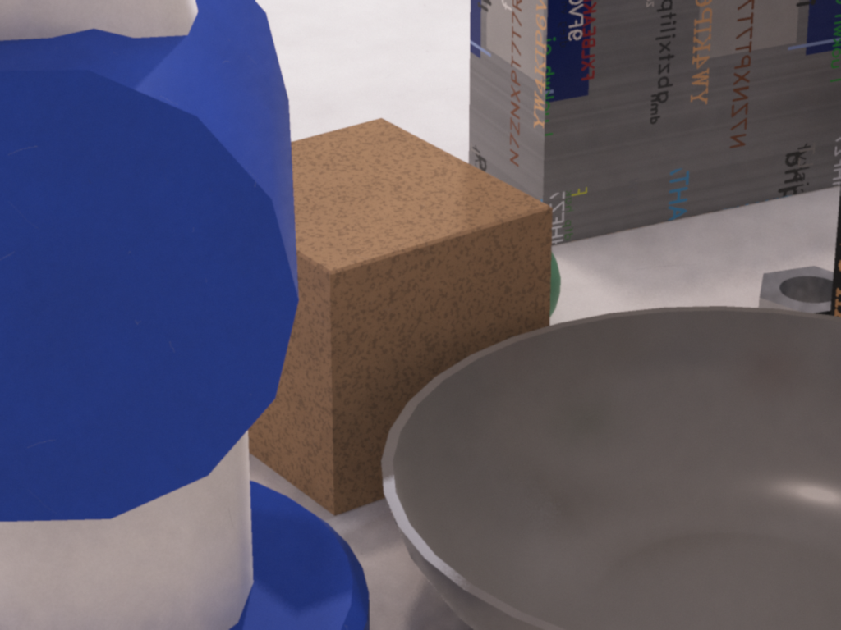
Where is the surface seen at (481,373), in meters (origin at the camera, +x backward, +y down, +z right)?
(-0.713, 0.016, 0.017)

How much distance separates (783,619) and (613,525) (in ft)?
0.206

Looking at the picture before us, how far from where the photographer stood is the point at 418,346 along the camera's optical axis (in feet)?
2.364

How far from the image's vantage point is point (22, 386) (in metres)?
0.536

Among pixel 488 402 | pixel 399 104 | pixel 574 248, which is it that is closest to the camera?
pixel 488 402

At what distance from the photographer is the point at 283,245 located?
525mm

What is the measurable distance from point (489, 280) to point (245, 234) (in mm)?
212

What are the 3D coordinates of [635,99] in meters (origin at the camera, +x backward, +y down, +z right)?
(-0.883, -0.075, 0.075)

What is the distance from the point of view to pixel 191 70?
53.3cm

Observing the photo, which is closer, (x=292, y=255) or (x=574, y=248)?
(x=292, y=255)

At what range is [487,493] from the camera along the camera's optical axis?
0.700m

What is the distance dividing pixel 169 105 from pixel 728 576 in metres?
0.251

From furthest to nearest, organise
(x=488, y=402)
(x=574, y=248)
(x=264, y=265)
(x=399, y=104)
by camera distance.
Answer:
(x=399, y=104), (x=574, y=248), (x=488, y=402), (x=264, y=265)

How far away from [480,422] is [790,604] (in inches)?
3.93

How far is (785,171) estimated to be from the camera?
0.926 metres

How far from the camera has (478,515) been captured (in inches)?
27.21

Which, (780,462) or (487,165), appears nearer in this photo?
(780,462)

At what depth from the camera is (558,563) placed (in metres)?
0.694

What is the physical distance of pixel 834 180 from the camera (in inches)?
36.91

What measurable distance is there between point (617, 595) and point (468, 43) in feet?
1.448

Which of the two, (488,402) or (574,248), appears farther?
(574,248)

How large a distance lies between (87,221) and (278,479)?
236 mm

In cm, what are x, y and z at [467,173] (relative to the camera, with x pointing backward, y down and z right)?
(-75.3, -4.2, 1.4)
